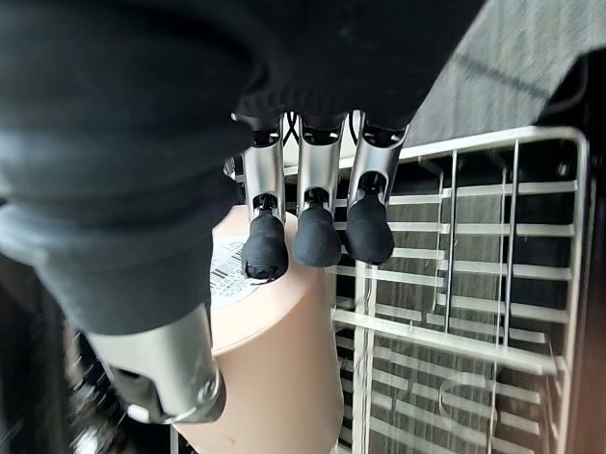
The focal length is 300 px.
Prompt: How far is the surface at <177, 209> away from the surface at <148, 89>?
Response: 19 millimeters

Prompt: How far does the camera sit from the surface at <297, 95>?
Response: 73 millimeters

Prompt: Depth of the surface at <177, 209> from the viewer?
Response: 54 millimeters

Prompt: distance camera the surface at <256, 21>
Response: 50 millimeters

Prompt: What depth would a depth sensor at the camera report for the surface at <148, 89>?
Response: 44 millimeters

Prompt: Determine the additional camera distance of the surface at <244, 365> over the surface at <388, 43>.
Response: 58 millimeters

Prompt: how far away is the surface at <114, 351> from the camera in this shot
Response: 62 millimeters

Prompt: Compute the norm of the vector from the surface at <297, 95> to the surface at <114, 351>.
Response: 70 millimeters

